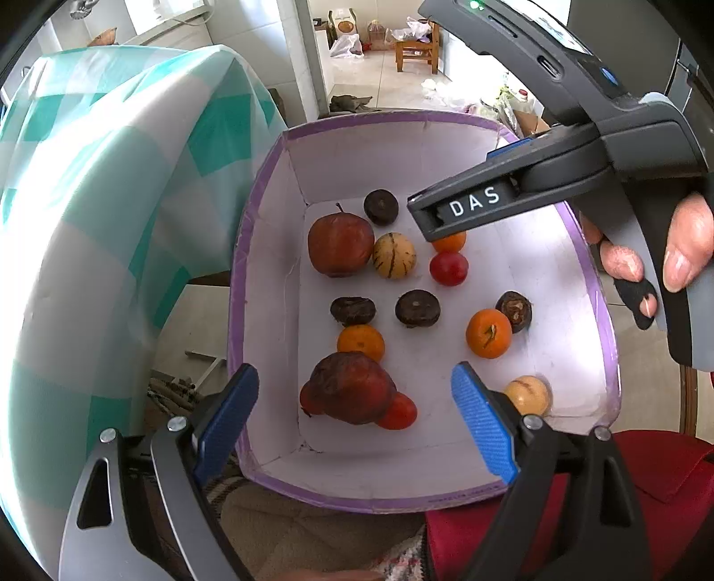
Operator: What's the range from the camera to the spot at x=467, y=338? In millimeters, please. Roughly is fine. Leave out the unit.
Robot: 234
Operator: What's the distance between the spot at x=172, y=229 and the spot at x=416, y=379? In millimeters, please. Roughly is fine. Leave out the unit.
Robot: 235
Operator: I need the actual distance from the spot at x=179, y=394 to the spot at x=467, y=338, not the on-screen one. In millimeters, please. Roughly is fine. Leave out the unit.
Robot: 305
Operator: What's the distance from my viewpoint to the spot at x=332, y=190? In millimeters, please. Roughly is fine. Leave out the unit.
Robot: 323
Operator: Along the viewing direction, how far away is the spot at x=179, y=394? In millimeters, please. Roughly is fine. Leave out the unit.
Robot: 245
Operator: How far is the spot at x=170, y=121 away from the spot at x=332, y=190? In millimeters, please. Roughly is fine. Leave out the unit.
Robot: 240
